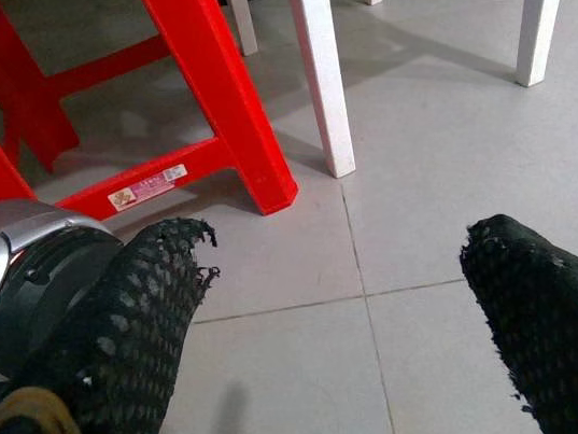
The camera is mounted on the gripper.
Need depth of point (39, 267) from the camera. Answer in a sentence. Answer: Point (39, 267) appears at a camera distance of 0.203 meters.
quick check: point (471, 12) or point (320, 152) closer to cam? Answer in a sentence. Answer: Of point (471, 12) and point (320, 152), the camera is closer to point (320, 152).
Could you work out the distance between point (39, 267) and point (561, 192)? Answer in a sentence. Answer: A straight line from point (39, 267) to point (561, 192) would be 0.554 meters long.
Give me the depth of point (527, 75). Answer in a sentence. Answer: In this image, the depth of point (527, 75) is roughly 0.656 meters.
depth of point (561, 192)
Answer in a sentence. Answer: The distance from the camera to point (561, 192) is 0.528 meters.
